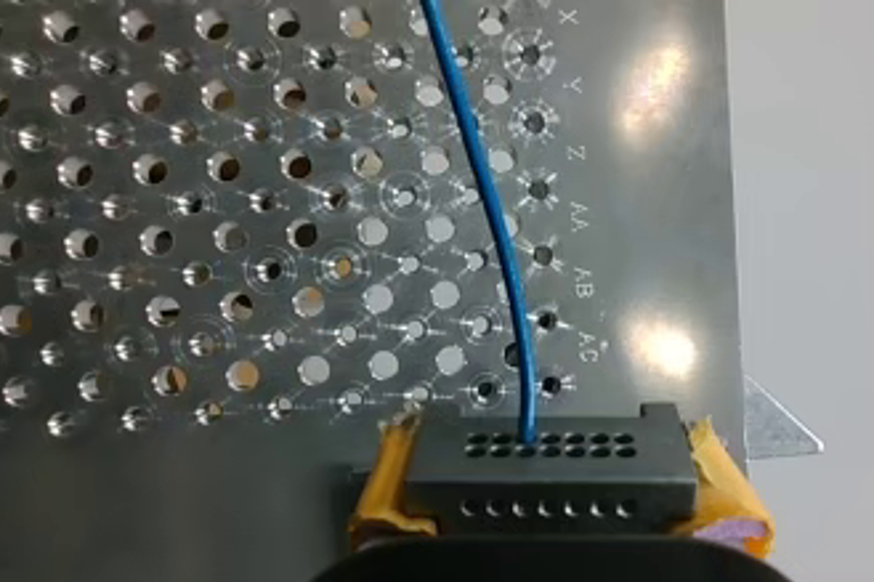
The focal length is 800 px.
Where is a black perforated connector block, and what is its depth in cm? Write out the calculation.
Position in the image: (604, 477)
Edge pixels: (410, 469), (692, 469)
Apparent span = 692 - 410 = 282 px
Real span ~ 3.9 cm
Depth = focal length * real span / apparent span = 800 * 3.9 / 282 = 11.1 cm
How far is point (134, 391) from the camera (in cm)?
22.9
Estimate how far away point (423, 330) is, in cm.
24.0
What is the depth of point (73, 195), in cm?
22.5
